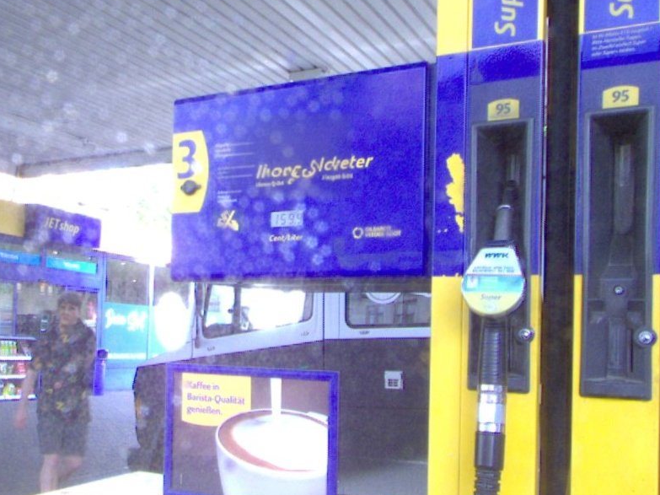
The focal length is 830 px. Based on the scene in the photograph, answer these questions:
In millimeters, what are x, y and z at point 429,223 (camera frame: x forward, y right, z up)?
(1496, 162, 37)

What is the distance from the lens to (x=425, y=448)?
5.38 metres

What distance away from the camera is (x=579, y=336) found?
1.49 metres

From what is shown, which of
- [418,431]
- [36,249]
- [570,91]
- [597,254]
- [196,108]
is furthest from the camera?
[36,249]

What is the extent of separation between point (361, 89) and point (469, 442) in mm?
4065

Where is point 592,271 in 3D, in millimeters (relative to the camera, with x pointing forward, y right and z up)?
(1290, 365, -38)

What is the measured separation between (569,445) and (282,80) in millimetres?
4122

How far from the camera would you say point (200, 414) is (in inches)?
238

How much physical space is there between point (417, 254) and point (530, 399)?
13.4 ft

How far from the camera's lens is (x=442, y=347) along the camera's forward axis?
1529 millimetres

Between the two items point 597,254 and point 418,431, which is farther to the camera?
point 418,431

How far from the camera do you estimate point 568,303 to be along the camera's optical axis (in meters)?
1.20

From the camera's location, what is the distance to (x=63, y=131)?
550 inches

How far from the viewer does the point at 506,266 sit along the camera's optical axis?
1.23m

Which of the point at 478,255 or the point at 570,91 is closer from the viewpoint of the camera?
the point at 570,91

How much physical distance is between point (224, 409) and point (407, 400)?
135 cm

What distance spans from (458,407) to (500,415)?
25 cm

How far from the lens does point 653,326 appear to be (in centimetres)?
140

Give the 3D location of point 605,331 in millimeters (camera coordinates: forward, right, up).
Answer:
(1359, 404, -126)

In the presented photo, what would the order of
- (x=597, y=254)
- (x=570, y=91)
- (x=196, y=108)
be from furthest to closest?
(x=196, y=108), (x=597, y=254), (x=570, y=91)

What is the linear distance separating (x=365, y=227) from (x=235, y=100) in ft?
1.06

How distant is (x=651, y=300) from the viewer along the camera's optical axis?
1239 mm

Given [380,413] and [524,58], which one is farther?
[380,413]
